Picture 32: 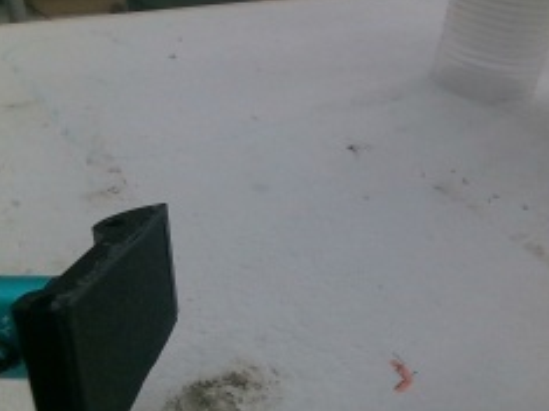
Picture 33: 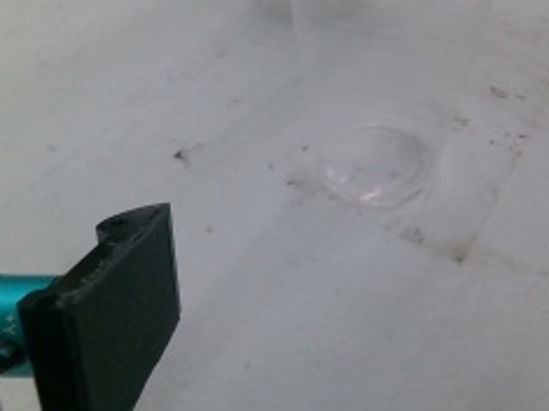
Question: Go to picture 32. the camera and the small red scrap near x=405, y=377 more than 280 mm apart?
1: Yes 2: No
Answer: 2: No

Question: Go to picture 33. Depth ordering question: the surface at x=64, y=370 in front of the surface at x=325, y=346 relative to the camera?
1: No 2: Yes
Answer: 2: Yes

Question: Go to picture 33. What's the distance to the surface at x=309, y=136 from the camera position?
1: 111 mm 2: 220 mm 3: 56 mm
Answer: 2: 220 mm

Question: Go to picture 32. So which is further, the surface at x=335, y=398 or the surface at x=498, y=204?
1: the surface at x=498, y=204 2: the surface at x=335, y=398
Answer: 1: the surface at x=498, y=204

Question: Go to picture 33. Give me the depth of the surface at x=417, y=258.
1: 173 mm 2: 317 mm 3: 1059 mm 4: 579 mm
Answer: 1: 173 mm

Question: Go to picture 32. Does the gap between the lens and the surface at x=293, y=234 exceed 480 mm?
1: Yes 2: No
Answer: 2: No

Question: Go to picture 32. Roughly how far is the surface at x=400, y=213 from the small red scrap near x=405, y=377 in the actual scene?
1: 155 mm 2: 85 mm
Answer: 2: 85 mm

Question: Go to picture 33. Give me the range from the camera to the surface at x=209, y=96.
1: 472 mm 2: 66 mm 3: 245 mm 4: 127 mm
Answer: 3: 245 mm

